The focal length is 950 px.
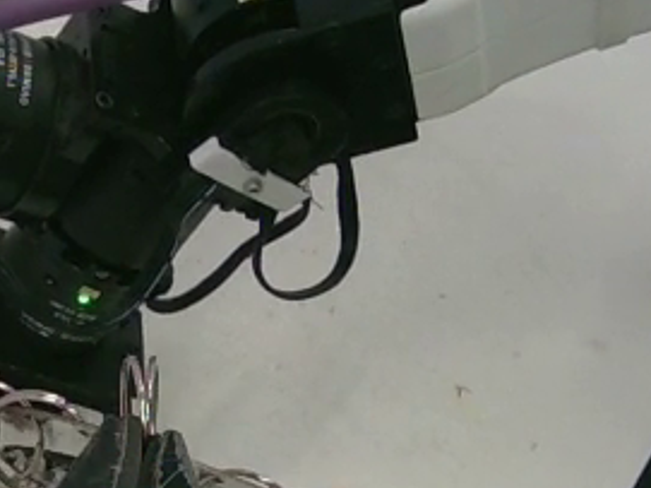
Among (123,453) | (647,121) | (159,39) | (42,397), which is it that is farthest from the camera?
(647,121)

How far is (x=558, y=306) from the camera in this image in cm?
60.1

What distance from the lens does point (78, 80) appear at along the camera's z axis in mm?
277

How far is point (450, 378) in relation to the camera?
549 mm

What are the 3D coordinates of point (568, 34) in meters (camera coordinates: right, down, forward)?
(0.066, -0.057, 0.281)

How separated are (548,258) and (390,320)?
12.3cm

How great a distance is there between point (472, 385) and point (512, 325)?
0.053 m

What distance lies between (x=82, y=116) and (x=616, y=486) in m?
0.394

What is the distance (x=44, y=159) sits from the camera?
281mm

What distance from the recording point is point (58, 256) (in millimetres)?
315

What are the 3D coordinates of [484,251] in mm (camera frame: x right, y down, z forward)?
(96, 6, 608)

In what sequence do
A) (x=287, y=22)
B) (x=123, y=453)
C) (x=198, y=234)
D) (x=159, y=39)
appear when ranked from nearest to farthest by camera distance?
(x=123, y=453), (x=287, y=22), (x=159, y=39), (x=198, y=234)

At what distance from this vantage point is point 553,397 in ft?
1.847

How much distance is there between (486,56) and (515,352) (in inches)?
12.73

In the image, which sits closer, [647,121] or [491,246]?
[491,246]

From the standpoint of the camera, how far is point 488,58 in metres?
0.278

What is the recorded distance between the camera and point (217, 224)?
559mm

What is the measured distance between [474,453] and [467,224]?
154 millimetres

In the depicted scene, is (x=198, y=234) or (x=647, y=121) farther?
(x=647, y=121)

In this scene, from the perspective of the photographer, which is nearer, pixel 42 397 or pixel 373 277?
pixel 42 397

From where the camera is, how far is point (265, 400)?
0.505 metres

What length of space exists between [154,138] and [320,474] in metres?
0.263

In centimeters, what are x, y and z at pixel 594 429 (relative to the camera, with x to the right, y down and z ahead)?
(15.2, 10.6, 56.0)
